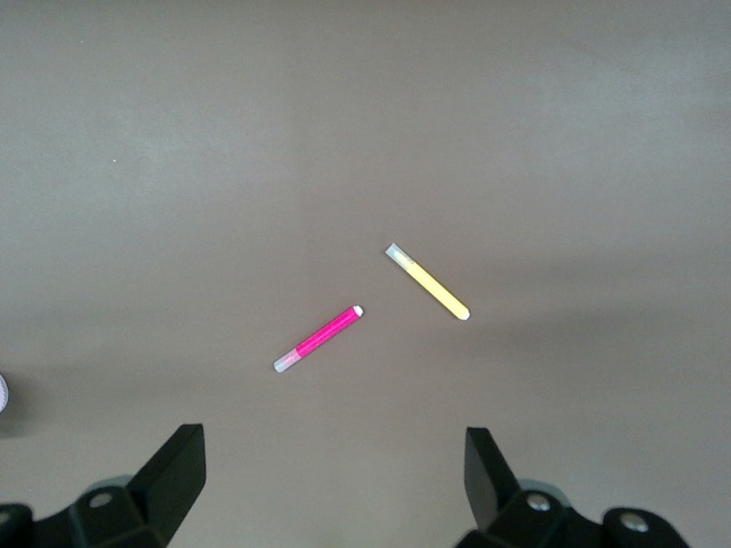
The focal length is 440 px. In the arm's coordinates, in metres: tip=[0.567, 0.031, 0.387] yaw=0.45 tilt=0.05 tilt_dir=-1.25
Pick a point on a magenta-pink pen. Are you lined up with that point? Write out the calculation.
Magenta-pink pen: pixel (354, 313)
Going straight down, the gripper lands at: (358, 271)
Gap right in the image ≈ -0.005 m
Gap up in the image ≈ -0.052 m
Image right, in the arm's axes = (cos(yaw), sin(yaw)) = (cos(0.45), sin(0.45)) = (0.900, 0.435)
Image up, in the arm's axes = (-sin(yaw), cos(yaw)) = (-0.435, 0.900)
Move = gap right × image right + gap up × image up = -0.005 × (0.900, 0.435) + (-0.052) × (-0.435, 0.900) = (0.018, -0.049) m
Goal = tip + move = (0.567, 0.031) + (0.018, -0.049) = (0.585, -0.018) m
Length of the move = √(0.018² + (-0.049)²) = 0.052 m
Lined up (within 0.02 m)? 0.052 ≥ 0.02, so no
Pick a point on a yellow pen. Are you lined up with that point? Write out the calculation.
Yellow pen: pixel (394, 251)
Going straight down, the gripper lands at: (358, 271)
Gap right in the image ≈ 0.045 m
Gap up in the image ≈ 0.026 m
Image right, in the arm's axes = (cos(yaw), sin(yaw)) = (cos(0.45), sin(0.45)) = (0.900, 0.435)
Image up, in the arm's axes = (-sin(yaw), cos(yaw)) = (-0.435, 0.900)
Move = gap right × image right + gap up × image up = 0.045 × (0.900, 0.435) + 0.026 × (-0.435, 0.900) = (0.029, 0.043) m
Goal = tip + move = (0.567, 0.031) + (0.029, 0.043) = (0.596, 0.074) m
Length of the move = √(0.029² + 0.043²) = 0.052 m
Lined up (within 0.02 m)? 0.052 ≥ 0.02, so no
